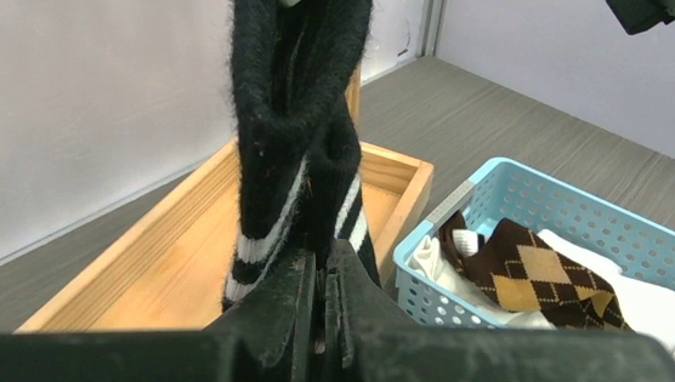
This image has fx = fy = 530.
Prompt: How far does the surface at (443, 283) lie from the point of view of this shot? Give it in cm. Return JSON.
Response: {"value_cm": 49.5}

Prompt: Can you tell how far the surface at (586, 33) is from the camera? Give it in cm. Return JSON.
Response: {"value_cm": 77.1}

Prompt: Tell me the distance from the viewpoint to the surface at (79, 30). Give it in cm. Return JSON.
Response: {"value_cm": 50.9}

